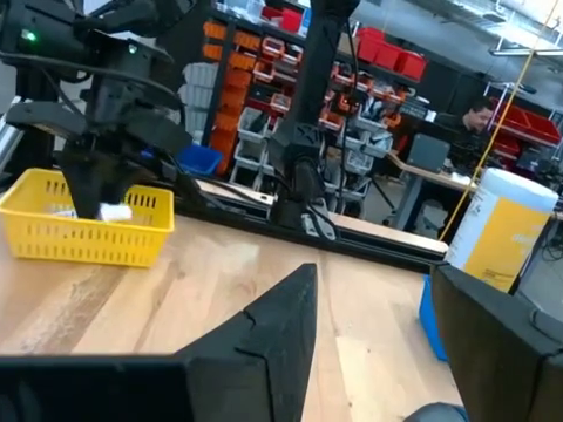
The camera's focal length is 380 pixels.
(1) Does reaching the yellow tray located at (46, 236) mean moving the hand left or right?
Solution: left
(2) Forward gap along the tool axis between gripper tips and the yellow tray located at (46, 236)?
Solution: 23.4 centimetres
